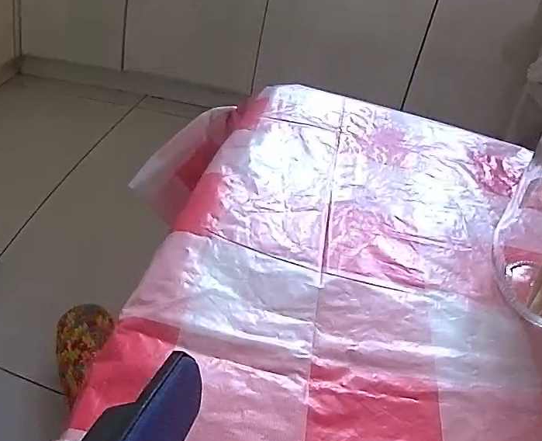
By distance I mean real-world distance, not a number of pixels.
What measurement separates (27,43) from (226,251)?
4.369ft

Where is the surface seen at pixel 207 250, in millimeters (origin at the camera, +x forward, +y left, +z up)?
(231, 31, -14)

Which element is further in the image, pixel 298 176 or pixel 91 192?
pixel 91 192

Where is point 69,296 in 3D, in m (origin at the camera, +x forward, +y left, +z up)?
(0.731, 0.337, -0.121)

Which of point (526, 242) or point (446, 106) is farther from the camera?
point (446, 106)

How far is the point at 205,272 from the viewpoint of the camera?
0.22m

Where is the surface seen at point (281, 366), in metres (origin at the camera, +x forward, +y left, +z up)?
(0.186, -0.003, -0.058)

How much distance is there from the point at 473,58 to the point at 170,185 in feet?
2.77

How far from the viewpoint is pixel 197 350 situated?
18.6cm

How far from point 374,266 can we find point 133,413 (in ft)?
0.56

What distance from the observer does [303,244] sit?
245mm

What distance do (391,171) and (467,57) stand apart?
32.93 inches

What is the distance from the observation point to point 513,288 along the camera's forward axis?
23.2cm

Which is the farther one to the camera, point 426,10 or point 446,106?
point 446,106

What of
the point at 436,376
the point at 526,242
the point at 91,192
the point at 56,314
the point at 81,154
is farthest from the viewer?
the point at 81,154

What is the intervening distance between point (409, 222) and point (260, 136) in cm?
11.7

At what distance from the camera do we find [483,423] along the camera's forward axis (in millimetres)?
172

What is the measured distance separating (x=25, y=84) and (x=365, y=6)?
38.76 inches

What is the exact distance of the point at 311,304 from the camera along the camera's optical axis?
21.5 cm

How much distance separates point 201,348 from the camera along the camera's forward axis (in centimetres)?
18.7

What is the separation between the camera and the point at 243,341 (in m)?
0.19

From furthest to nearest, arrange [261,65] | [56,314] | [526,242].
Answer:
[261,65]
[56,314]
[526,242]

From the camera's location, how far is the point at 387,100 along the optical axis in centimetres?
111.4
